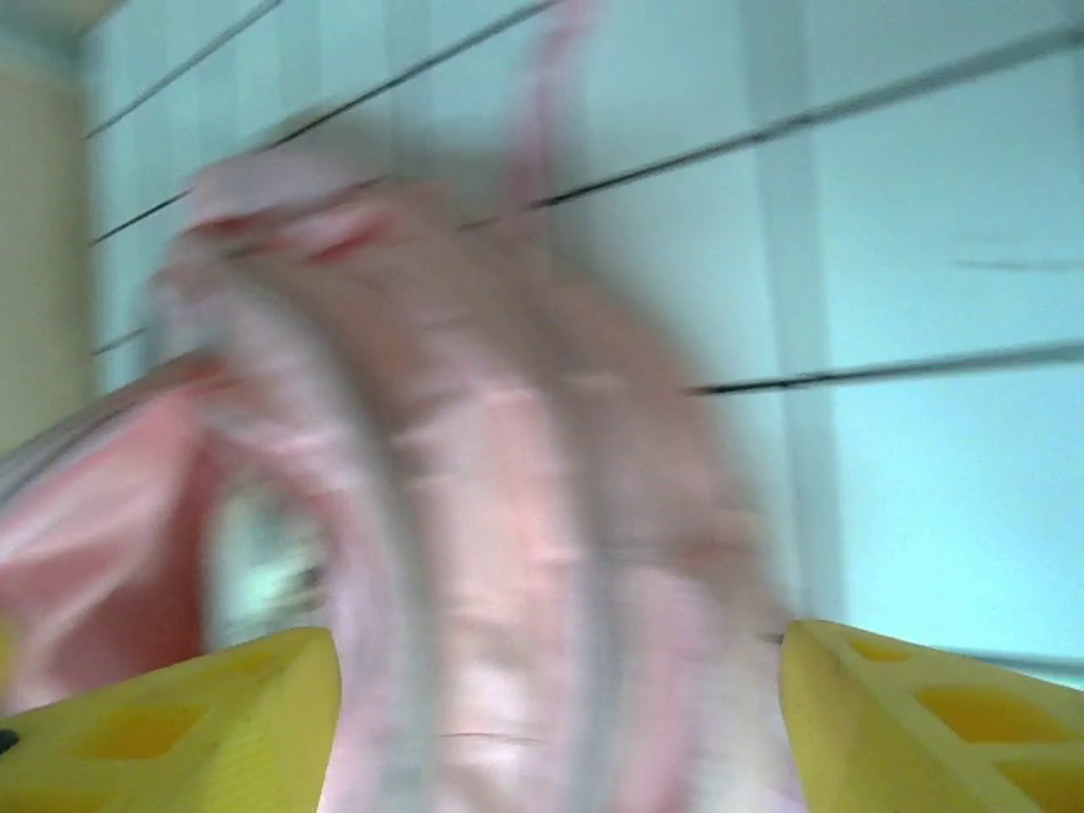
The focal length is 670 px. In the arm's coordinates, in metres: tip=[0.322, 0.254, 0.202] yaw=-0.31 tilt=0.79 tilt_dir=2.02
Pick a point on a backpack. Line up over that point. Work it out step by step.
Backpack: pixel (458, 559)
Going straight down, the gripper lands at: (848, 534)
Offset right in the image ≈ -0.092 m
Offset up in the image ≈ -0.002 m
Image right, in the arm's axes = (cos(yaw), sin(yaw)) = (cos(-0.31), sin(-0.31)) = (0.952, -0.305)
Image up, in the arm's axes = (-sin(yaw), cos(yaw)) = (0.305, 0.952)
Move = offset right * image right + offset up * image up = -0.092 * (0.952, -0.305) + (-0.002) * (0.305, 0.952) = (-0.088, 0.026) m
Target = tip + move = (0.322, 0.254) + (-0.088, 0.026) = (0.234, 0.280) m
Distance to move = sqrt((-0.088)^2 + 0.026^2) = 0.092 m
Lined up before moving (within 0.02 m)? 0.092 >= 0.02, so no
